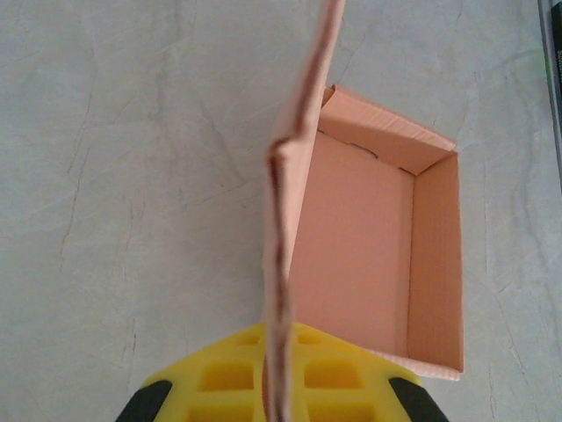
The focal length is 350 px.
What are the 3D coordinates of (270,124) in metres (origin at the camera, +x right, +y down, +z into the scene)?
(-0.004, -0.062, 0.245)

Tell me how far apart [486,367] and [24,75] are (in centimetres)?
35.7

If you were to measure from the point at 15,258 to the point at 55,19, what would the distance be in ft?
0.504

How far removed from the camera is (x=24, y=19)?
0.212m

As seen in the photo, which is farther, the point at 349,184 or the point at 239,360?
the point at 349,184

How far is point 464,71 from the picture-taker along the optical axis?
331 millimetres

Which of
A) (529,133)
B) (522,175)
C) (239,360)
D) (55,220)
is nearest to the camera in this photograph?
(239,360)

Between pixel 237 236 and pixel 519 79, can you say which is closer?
pixel 237 236

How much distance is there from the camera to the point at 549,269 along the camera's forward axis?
288 mm

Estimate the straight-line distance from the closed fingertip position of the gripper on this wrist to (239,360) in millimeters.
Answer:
24

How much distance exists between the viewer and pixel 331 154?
244 millimetres

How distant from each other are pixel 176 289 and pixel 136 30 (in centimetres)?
17.7

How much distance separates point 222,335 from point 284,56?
207 millimetres

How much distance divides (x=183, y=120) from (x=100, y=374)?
0.154 metres

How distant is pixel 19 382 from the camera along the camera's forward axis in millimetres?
161

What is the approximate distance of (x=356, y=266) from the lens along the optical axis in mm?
225

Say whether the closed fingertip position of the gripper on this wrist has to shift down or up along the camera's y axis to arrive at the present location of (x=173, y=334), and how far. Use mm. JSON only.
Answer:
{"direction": "down", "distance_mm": 32}

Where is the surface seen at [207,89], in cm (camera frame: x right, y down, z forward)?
(-4.7, -8.5, 23.8)

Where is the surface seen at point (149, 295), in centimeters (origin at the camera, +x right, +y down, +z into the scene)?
(-7.0, 4.6, 18.9)

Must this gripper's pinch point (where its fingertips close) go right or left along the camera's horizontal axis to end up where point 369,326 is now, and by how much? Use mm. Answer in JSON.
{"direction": "right", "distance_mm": 58}

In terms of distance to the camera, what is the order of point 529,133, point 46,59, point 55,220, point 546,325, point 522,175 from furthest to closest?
point 529,133 → point 522,175 → point 546,325 → point 46,59 → point 55,220

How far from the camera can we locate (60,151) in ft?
0.645

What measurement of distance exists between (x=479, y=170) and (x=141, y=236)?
0.906 feet

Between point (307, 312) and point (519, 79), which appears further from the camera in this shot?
point (519, 79)

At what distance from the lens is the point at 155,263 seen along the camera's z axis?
19.5 centimetres

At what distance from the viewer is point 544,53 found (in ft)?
1.260

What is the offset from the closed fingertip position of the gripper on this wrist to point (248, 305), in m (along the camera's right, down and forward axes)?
(-0.017, 0.020, 0.111)
